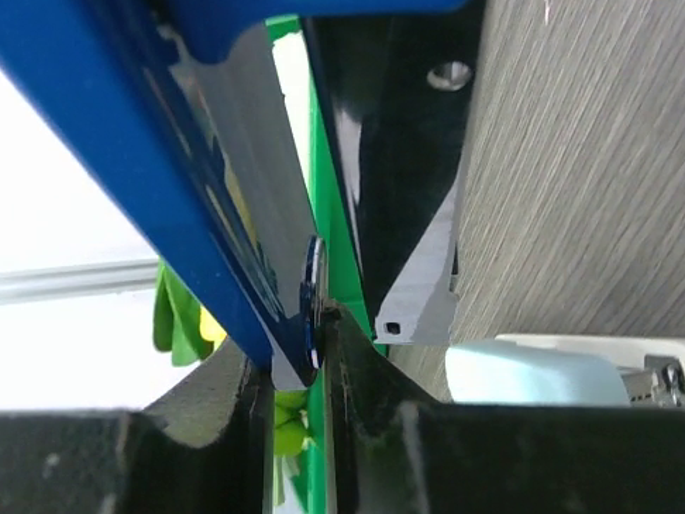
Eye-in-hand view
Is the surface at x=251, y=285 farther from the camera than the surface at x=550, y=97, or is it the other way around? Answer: The surface at x=550, y=97.
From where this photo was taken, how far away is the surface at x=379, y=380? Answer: Roughly 92 millimeters.
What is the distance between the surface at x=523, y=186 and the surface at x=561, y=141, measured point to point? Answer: Around 29 millimeters.
